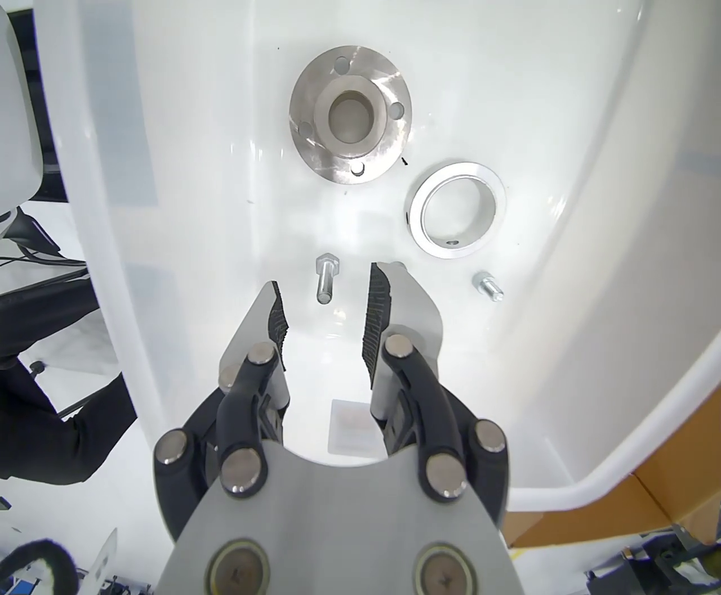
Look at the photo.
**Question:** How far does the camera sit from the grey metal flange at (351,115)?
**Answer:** Around 4.3 inches.

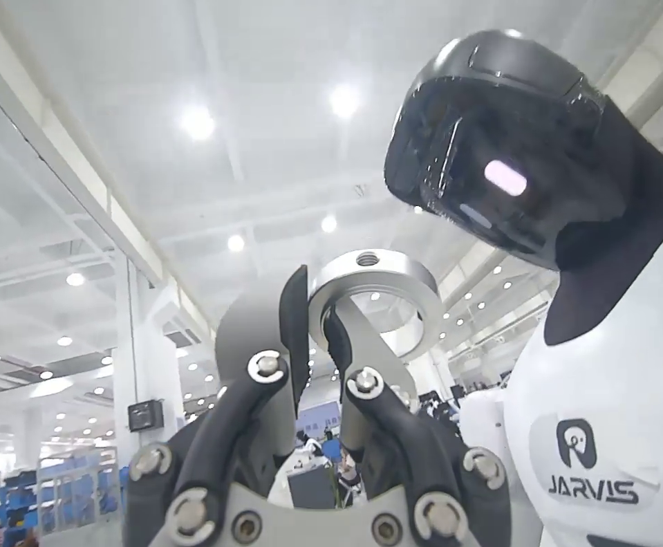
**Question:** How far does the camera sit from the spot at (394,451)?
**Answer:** Around 2.9 inches.

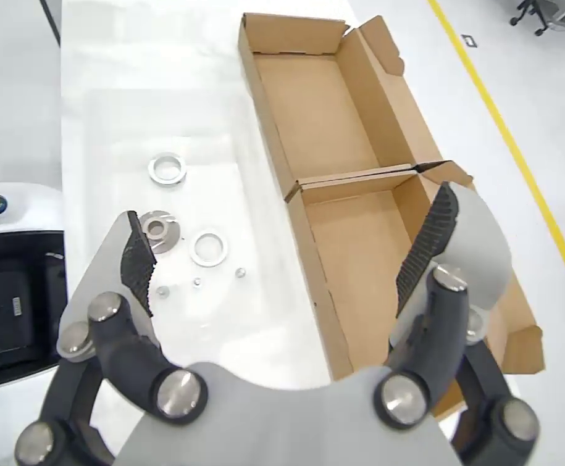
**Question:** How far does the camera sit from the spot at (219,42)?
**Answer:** Around 19.6 inches.

